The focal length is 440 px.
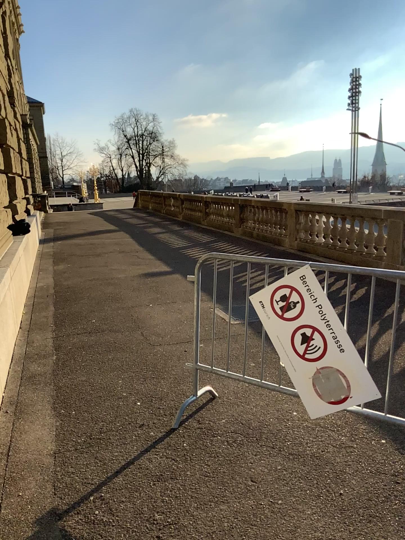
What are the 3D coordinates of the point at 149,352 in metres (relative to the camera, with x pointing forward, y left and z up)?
(4.17, 0.49, -0.83)

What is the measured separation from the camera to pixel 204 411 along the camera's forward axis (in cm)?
310

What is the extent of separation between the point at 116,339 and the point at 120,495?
230 cm

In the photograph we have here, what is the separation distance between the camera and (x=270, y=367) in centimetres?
384

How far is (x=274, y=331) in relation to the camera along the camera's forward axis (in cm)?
266

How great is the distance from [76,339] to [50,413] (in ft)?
4.75

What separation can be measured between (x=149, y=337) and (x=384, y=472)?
2.63m

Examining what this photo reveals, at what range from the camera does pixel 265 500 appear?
7.38 ft

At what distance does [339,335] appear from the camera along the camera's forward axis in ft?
8.11

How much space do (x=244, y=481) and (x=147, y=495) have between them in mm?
522

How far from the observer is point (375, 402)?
2.56 metres

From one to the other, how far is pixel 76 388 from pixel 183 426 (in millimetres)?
1022

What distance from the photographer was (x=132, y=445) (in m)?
2.70

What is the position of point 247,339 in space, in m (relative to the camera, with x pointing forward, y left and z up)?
(4.35, -0.44, -0.74)

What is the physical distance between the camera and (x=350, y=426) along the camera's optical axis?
2.87m

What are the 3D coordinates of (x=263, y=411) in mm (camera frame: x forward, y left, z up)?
(3109, -435, -1033)

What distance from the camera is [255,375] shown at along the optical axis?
3.69 m

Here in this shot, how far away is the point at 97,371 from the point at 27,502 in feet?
5.11
